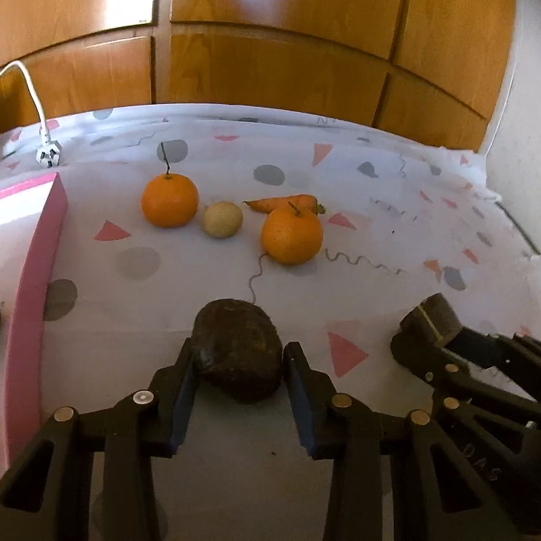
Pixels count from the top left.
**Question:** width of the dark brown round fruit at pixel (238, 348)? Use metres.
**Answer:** I'd estimate 0.03 metres.

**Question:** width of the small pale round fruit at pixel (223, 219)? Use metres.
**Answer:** I'd estimate 0.03 metres.

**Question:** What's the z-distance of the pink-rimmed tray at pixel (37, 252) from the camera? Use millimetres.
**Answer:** Looks like 118 millimetres.

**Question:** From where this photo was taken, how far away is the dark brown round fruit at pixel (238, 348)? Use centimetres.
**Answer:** It's about 9 centimetres away.

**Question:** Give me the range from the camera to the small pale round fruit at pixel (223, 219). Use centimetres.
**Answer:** Estimated at 17 centimetres.

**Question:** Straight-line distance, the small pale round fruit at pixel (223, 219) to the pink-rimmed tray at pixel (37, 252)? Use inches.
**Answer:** About 5 inches apart.

